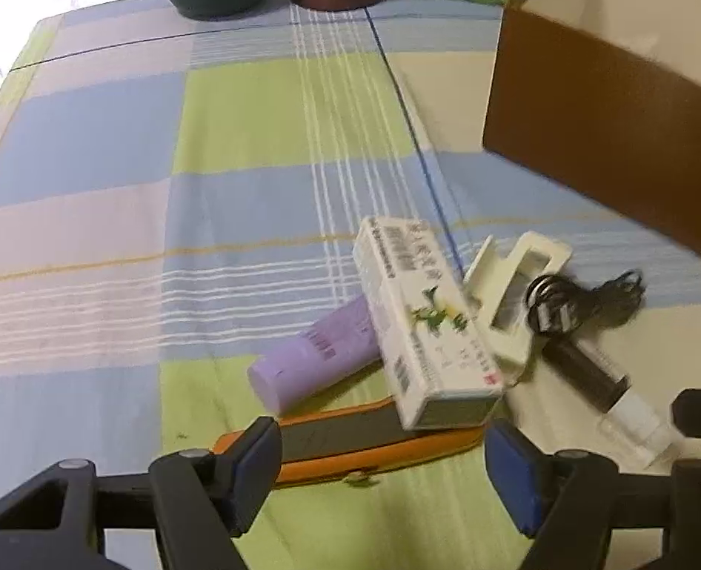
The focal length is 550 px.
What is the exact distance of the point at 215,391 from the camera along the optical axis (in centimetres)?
27.4

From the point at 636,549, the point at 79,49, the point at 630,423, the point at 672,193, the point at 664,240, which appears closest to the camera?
the point at 636,549

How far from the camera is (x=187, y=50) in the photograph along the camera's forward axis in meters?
0.47

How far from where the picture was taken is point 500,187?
14.15 inches

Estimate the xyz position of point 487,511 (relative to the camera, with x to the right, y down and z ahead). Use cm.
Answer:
(6.3, 10.5, 23.6)

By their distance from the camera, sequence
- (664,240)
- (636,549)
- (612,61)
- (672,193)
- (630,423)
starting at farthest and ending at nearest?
1. (664,240)
2. (672,193)
3. (612,61)
4. (630,423)
5. (636,549)

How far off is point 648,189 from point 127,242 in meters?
0.34

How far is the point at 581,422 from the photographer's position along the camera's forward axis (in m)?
0.26

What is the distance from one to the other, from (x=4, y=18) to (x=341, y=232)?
1479mm

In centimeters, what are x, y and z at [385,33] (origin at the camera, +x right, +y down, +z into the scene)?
(3.1, -23.8, 48.5)

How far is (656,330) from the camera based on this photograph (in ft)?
0.95

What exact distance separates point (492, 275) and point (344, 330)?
8.4 cm

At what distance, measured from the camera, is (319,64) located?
45.3cm

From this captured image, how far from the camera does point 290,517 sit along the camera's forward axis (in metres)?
0.24

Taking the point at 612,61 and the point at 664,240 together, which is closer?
the point at 612,61

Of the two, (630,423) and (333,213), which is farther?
(333,213)

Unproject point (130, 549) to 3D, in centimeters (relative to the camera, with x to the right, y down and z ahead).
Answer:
(-10.4, 12.1, 22.0)

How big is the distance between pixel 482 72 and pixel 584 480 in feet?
1.40

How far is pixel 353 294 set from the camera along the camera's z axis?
0.31 m

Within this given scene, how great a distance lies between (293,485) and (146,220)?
199 millimetres

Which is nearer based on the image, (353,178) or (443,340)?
(443,340)

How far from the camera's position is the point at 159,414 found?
0.873 feet

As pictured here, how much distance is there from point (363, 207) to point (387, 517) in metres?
0.19
